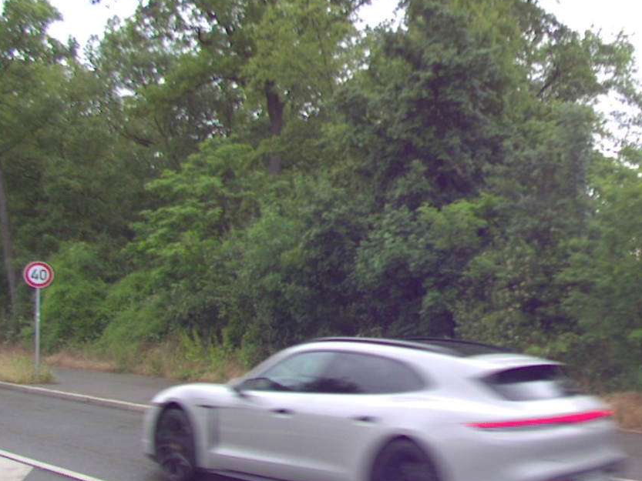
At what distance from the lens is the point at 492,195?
16.6 meters

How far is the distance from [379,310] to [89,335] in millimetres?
16700

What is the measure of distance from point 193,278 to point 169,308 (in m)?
2.05

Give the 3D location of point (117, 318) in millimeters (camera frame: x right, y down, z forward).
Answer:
(-7792, 3020, 31921)

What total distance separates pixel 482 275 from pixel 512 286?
0.92 m

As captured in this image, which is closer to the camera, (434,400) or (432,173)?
(434,400)

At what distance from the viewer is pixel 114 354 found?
27402 millimetres

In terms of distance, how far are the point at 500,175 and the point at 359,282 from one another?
4.10m

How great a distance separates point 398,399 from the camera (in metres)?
5.58

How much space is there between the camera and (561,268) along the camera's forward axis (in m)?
13.3

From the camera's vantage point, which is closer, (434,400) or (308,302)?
(434,400)

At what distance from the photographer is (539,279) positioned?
14701mm

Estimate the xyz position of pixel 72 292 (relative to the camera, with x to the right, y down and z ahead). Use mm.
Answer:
(-9484, 2048, 32174)

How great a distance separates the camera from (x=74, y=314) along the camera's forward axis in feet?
104

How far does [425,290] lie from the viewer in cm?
1684

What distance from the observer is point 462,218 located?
52.0ft

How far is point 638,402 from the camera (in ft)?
16.1

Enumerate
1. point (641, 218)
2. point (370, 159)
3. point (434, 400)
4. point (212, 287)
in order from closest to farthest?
point (434, 400)
point (641, 218)
point (370, 159)
point (212, 287)

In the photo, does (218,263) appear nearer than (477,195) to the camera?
No

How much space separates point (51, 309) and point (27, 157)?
20.8 m

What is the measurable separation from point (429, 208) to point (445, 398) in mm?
10663

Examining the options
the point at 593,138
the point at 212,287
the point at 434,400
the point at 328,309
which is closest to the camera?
the point at 434,400

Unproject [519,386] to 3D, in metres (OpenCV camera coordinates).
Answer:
(1.34, 0.97, 5.05)
